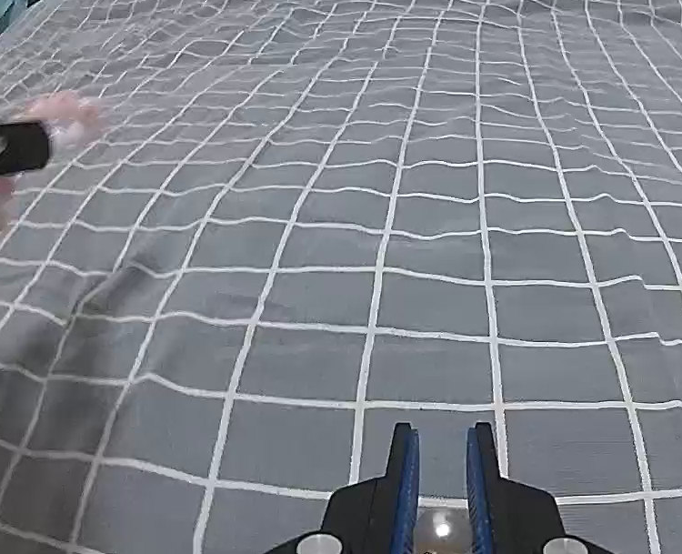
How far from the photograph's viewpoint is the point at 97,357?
0.232 metres

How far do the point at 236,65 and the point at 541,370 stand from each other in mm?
492

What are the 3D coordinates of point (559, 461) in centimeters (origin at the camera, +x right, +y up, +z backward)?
(7.3, -6.3, -17.2)

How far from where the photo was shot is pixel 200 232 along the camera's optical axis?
0.291 m

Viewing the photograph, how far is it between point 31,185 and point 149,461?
0.274 m

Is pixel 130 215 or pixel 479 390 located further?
pixel 130 215

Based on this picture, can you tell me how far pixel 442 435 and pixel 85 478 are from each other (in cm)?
13.5

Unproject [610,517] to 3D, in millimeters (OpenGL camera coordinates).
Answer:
(84, -78, -154)

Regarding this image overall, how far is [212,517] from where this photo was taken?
0.559 feet

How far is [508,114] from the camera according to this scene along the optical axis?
404mm

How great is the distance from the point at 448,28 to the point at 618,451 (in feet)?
1.892

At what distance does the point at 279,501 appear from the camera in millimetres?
173

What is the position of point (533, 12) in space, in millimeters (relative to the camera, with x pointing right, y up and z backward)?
(247, 367, -674)

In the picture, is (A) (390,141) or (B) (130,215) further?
(A) (390,141)

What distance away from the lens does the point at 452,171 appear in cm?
32.6

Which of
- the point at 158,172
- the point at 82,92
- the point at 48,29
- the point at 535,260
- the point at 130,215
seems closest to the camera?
the point at 535,260

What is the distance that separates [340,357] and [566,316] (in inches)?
3.83

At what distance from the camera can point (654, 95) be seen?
1.464ft

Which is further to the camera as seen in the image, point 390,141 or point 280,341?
point 390,141

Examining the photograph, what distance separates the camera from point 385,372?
21.0 centimetres

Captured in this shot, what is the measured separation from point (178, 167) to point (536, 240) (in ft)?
0.769

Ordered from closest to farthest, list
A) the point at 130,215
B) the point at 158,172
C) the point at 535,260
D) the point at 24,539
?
1. the point at 24,539
2. the point at 535,260
3. the point at 130,215
4. the point at 158,172

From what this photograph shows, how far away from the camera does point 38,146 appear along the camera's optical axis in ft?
0.591
